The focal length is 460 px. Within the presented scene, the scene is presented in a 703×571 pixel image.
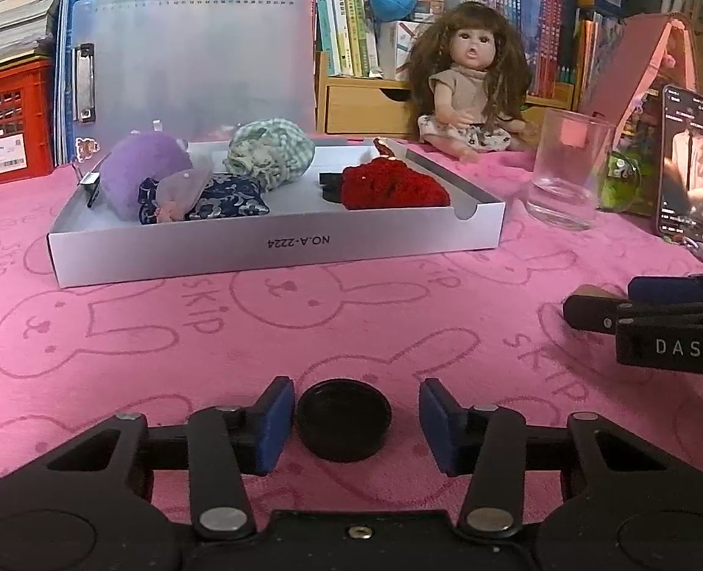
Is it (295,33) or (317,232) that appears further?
(295,33)

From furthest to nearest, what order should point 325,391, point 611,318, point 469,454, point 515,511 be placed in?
point 611,318, point 325,391, point 469,454, point 515,511

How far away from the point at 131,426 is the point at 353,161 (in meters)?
0.43

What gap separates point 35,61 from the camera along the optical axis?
39.1 centimetres

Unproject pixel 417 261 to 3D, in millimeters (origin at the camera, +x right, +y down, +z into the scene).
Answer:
(43, -16, 294)

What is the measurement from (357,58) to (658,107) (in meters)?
0.46

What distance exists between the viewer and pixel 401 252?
29.5 centimetres

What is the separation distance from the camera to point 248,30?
0.52 m

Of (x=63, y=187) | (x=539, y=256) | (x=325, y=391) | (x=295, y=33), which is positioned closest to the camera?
(x=325, y=391)

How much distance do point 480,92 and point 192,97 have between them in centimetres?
39.9

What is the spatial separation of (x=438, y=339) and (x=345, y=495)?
0.10 metres

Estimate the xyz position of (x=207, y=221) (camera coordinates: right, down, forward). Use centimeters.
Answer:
(-8.1, -3.6, 24.6)

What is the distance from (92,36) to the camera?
42.4cm

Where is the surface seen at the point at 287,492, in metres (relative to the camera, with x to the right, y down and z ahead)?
(-0.022, 0.069, 0.140)

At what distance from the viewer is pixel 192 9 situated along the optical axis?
0.48 m

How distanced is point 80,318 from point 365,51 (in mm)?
617

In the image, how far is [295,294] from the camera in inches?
9.84

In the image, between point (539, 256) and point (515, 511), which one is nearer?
point (515, 511)

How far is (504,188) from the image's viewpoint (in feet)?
1.53

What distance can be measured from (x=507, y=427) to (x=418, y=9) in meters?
0.70

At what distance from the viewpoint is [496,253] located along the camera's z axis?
31.8cm

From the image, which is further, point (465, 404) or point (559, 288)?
point (559, 288)

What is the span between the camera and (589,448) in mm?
76
